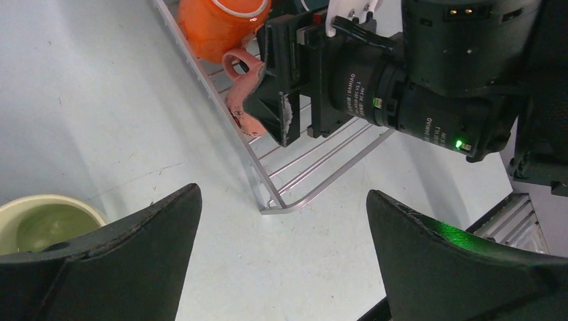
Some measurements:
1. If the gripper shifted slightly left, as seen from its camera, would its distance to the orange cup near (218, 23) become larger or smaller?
smaller
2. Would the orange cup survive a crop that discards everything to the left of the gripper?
no
